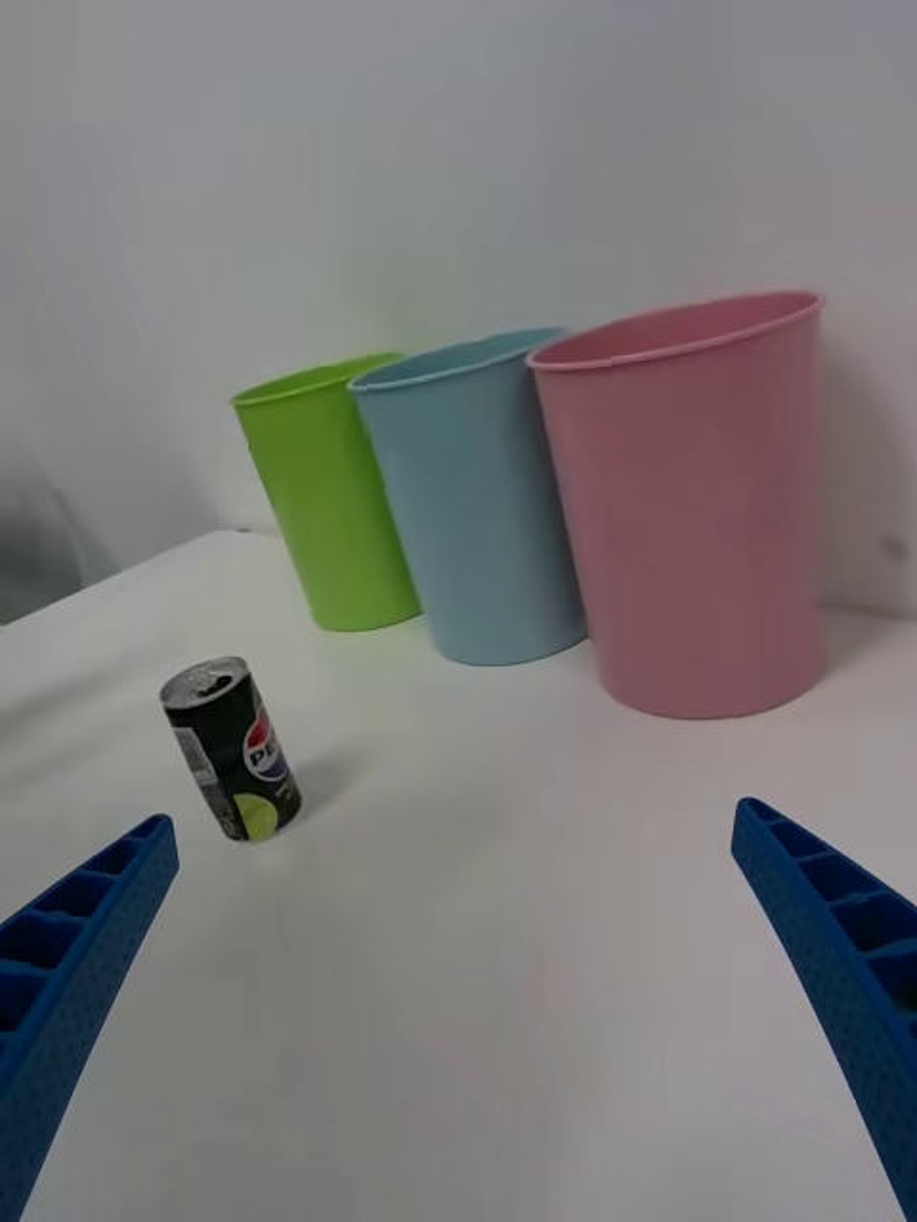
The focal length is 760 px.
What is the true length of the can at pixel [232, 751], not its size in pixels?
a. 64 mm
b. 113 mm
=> b.
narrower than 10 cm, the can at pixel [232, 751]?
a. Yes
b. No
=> a.
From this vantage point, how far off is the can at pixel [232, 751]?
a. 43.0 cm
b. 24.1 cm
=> a.
